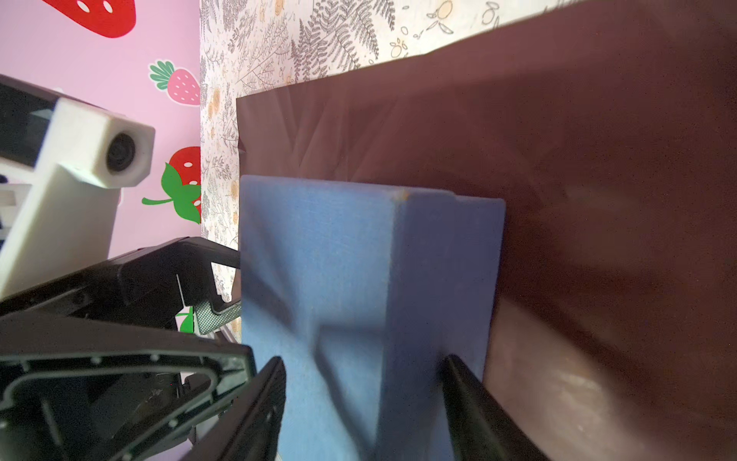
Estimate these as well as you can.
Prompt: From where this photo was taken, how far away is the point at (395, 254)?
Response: 6.9 cm

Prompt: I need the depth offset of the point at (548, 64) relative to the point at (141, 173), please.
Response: -3.3 cm

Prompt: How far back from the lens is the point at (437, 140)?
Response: 14.3 cm

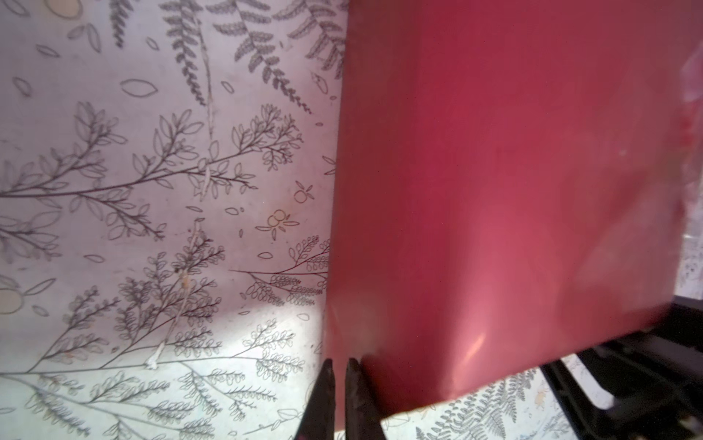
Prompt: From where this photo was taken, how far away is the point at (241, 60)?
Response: 10.0 cm

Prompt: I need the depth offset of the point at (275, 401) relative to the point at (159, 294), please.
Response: 2.8 cm

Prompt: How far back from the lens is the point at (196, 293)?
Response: 10.7 cm

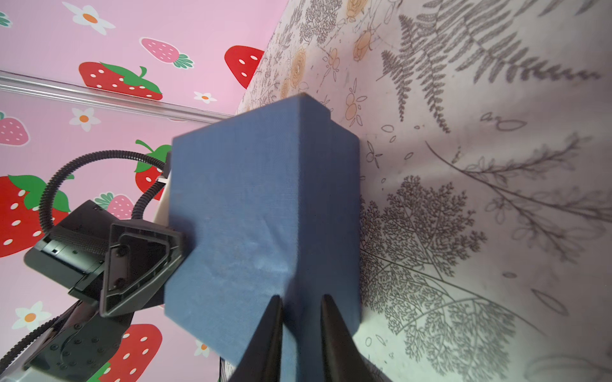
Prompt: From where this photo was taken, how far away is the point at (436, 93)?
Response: 10.9 cm

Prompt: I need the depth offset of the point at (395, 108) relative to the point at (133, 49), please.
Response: -31.6 cm

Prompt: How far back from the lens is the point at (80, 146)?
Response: 57.5 cm

